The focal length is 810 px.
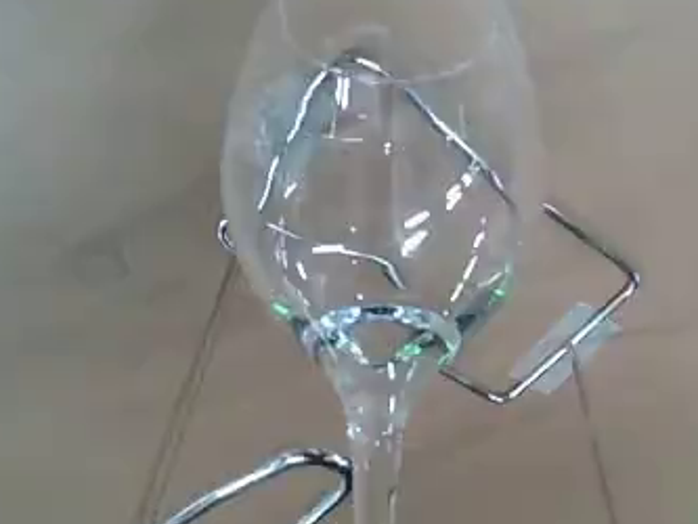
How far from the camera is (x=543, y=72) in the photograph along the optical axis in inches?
14.70

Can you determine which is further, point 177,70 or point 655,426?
point 655,426

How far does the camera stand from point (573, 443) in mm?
496

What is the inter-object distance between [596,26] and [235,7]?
158mm

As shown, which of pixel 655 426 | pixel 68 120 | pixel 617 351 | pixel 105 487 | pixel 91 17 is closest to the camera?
pixel 91 17

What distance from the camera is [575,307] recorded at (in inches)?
17.34

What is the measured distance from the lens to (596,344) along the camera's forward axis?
454mm

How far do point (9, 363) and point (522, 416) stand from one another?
30.3 centimetres

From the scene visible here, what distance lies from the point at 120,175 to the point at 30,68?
0.061 m

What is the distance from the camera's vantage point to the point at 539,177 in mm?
395

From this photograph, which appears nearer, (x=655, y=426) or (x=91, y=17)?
(x=91, y=17)

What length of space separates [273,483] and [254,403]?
0.231 feet

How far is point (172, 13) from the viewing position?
0.370 metres

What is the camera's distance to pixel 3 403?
49.7cm

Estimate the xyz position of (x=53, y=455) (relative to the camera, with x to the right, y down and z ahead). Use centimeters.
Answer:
(-18.5, 12.3, 52.0)

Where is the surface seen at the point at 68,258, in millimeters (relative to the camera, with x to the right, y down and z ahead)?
(-146, -1, 441)

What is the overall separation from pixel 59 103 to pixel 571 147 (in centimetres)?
24.1

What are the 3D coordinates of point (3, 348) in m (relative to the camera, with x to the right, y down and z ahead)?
(-0.194, 0.050, 0.475)

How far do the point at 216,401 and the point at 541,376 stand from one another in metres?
0.194

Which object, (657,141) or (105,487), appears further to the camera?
(105,487)

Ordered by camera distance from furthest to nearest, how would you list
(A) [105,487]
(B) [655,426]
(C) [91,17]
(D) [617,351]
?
(A) [105,487], (B) [655,426], (D) [617,351], (C) [91,17]

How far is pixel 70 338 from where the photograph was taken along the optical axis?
46.8 cm

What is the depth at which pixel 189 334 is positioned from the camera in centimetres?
46.4
